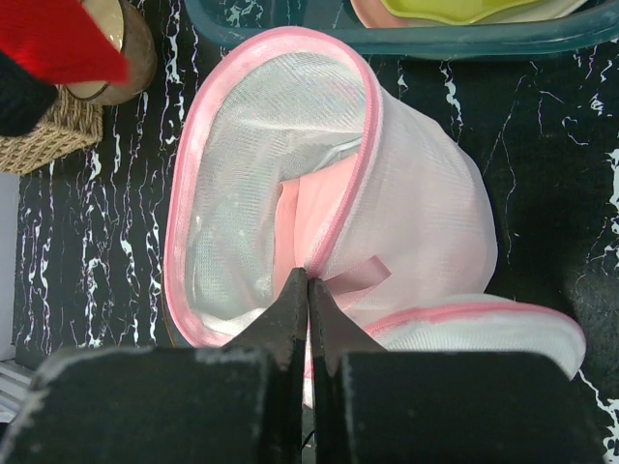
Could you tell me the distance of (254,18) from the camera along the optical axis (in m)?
0.390

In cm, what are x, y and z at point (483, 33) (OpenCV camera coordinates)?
(9.0, -10.8, 19.9)

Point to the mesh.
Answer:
(300, 208)

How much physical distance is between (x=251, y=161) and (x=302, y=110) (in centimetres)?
4.5

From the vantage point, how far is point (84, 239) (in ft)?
1.767

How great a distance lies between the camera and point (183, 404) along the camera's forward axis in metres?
0.031

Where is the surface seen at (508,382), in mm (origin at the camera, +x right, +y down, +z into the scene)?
(17, 13, 32)

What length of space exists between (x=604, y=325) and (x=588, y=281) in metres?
0.028

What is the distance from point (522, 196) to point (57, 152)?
61.3 centimetres

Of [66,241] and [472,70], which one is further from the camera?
[66,241]

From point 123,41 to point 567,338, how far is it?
0.473m

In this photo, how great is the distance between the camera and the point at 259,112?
207mm

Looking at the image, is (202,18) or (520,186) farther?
(202,18)

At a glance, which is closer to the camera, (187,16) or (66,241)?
(187,16)

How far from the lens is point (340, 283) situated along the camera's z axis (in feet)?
0.499

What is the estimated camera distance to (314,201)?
0.824 ft

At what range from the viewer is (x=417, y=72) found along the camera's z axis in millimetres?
300

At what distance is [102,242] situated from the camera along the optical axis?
517 mm
